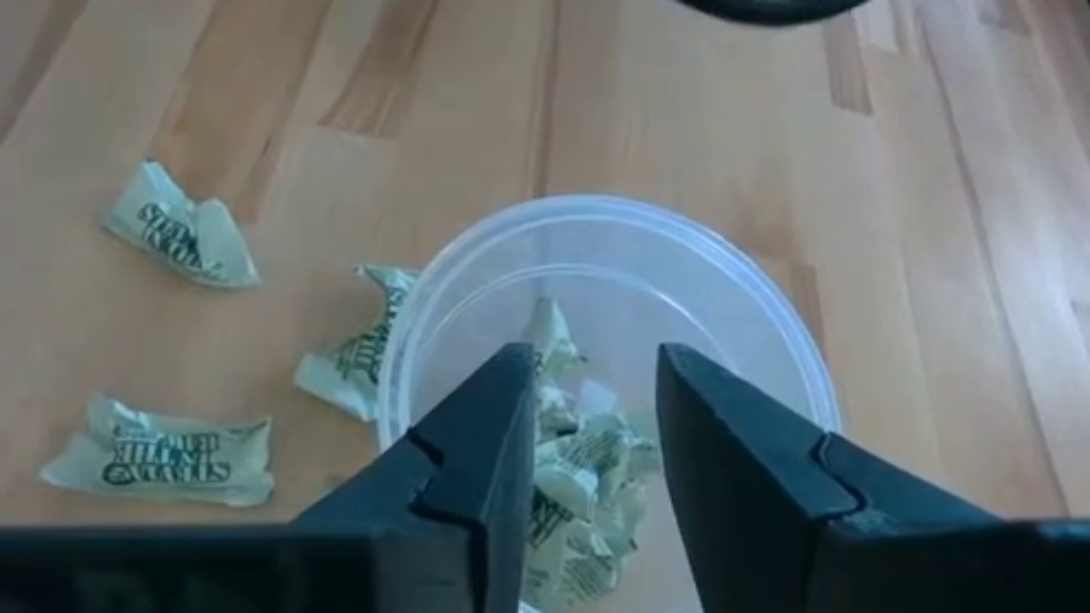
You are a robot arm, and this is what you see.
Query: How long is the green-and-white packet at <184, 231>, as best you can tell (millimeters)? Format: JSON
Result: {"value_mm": 51}
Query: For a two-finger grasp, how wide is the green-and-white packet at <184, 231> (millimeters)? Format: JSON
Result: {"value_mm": 25}
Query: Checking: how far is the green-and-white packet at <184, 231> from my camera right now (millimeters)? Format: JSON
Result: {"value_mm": 233}
